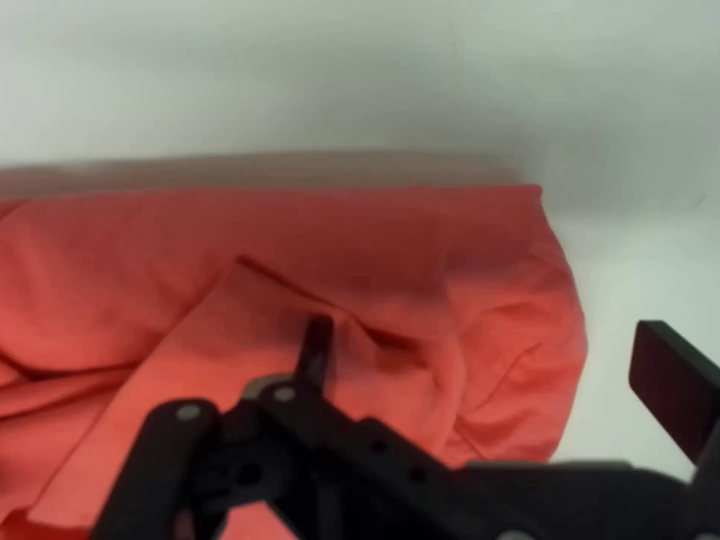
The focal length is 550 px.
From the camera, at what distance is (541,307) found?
164 millimetres

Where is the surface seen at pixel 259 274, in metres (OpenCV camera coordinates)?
(-0.028, 0.001, 0.156)

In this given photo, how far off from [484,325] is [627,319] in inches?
3.38

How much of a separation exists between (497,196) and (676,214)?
3.18 inches

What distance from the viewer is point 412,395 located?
0.156m

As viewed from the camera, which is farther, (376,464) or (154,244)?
(154,244)

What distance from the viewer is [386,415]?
15.5cm

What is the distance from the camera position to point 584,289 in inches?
8.22

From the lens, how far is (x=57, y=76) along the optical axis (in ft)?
0.527

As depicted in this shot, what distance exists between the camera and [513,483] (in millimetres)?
91

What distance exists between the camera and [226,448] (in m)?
0.111

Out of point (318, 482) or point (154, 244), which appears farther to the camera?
point (154, 244)

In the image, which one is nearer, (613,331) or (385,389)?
(385,389)

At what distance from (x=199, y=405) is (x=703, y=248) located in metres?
0.191

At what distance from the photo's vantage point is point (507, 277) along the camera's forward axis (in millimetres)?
162

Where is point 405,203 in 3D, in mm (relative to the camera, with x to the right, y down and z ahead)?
(13, -19, 160)

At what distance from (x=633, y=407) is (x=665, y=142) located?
0.122 metres

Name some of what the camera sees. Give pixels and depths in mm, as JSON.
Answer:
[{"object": "crumpled towel", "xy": [229, 307], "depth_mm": 154}]
